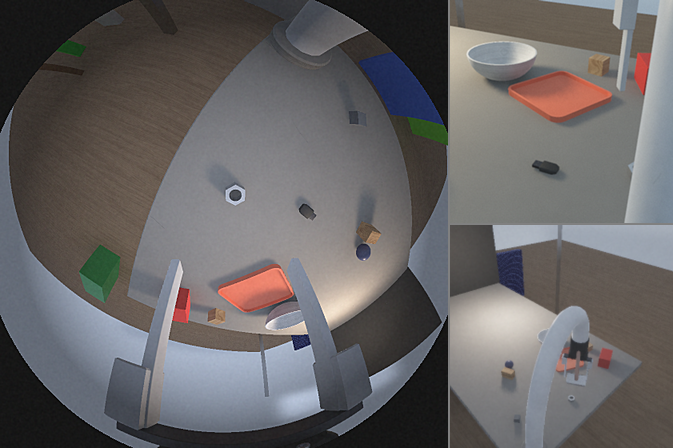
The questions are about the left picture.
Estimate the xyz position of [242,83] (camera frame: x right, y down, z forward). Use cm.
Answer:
(2.3, -17.5, 12.7)

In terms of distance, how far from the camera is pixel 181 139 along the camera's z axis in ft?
2.774

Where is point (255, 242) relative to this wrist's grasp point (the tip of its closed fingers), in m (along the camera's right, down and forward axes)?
(0.046, 0.002, 0.151)

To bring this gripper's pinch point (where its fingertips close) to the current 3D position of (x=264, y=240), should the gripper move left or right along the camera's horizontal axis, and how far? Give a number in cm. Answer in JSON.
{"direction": "right", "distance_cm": 6.1}

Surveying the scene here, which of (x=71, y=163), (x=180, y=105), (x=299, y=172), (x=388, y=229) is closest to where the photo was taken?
(x=299, y=172)

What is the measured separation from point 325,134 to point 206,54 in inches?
41.57

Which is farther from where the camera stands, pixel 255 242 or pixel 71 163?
pixel 71 163

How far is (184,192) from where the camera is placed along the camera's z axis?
0.679 feet

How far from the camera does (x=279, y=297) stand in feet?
1.159

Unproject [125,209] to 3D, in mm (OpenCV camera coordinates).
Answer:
(-856, -128, 1105)

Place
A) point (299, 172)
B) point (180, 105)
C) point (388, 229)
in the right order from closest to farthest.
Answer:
point (299, 172), point (388, 229), point (180, 105)

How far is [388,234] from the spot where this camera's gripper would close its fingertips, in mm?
516

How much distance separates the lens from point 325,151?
0.169 m

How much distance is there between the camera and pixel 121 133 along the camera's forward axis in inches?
30.51

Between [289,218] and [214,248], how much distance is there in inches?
5.39

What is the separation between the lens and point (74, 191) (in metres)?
0.977

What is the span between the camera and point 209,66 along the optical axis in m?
0.572

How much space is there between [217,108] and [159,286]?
384mm

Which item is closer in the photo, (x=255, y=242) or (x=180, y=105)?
(x=255, y=242)

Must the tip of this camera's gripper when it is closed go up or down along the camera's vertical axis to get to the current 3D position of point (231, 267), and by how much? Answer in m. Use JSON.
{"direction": "down", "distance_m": 0.056}

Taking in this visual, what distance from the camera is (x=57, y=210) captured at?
1.071m

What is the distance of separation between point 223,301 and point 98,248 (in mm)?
1699

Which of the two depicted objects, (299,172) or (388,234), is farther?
(388,234)

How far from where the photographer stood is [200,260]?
27.7 centimetres

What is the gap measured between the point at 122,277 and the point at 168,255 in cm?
200.3

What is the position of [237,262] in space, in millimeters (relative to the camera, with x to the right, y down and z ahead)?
(27, 74, 281)

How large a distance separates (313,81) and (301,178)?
0.509 feet
